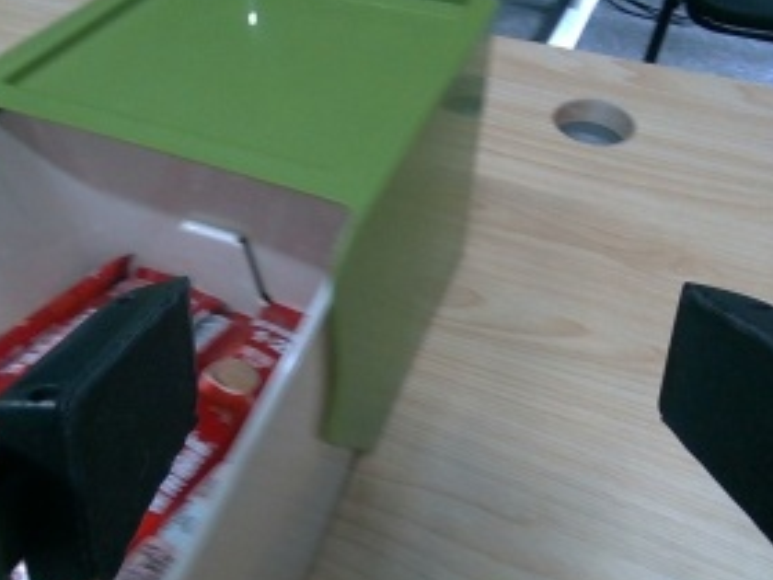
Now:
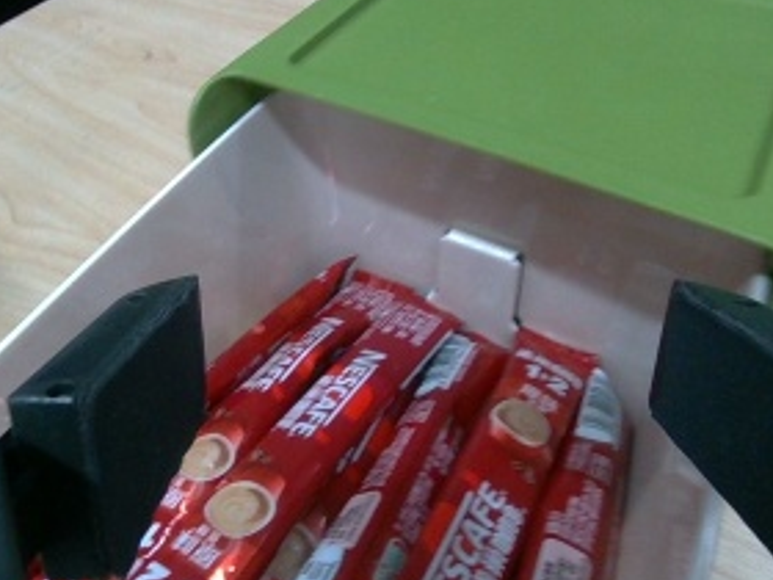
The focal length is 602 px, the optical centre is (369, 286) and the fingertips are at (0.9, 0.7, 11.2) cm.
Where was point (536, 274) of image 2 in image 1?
[266, 255]
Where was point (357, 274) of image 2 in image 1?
[139, 271]
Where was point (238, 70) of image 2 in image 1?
out of view
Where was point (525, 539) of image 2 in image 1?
[206, 466]
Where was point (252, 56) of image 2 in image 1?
out of view
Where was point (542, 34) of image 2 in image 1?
[241, 49]
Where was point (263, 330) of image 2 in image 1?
[28, 323]
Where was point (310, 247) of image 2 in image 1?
[84, 248]
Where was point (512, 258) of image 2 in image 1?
[238, 241]
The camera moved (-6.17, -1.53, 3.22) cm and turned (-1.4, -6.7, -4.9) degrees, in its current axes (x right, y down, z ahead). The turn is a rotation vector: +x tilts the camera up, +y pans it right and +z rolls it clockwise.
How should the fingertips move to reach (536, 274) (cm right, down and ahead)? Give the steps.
In image 1: (266, 255)
Lens distortion: small
Without the rotation = (266, 255) rotated by (1.4, 6.7, 4.9) degrees = (341, 235)
Disparity in x = 341 - 536 = -195 px
Pixels from centre = 341 - 369 = -28 px
Depth = (focal length * move right - pixels from centre * move ahead) / disparity = (602 * (-6.17) - (-28) * 3.22) / (-195) = (-3714.34 - (-90.16)) / (-195) = -3624.18 / (-195) = 18.6 cm
Right of the camera = (x - centre x) * depth / focal length = (536 - 369) * 18.6 / 602 = 5.2 cm
Down from the camera = (y - centre y) * depth / focal length = (274 - 286) * 18.6 / 602 = -0.4 cm
Offset = (right, down, depth) - fingertips = (5.2, -0.4, 18.6) - (0.9, 0.7, 11.2) = (4.3, -1.1, 7.4) cm
Would closing now pinch that exact spot? no
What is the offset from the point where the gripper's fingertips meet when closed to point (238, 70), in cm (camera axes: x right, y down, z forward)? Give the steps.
In image 1: out of view, so can't triangulate
Estimated depth ~ 15.6 cm
Right of the camera = (x - centre x) * depth / focal length = (238 - 369) * 15.6 / 602 = -3.4 cm
Down from the camera = (y - centre y) * depth / focal length = (70 - 286) * 15.6 / 602 = -5.6 cm
Offset = (right, down, depth) - fingertips = (-3.4, -5.6, 15.6) - (0.9, 0.7, 11.2) = (-4.3, -6.3, 4.4) cm
Would closing now pinch that exact spot? no
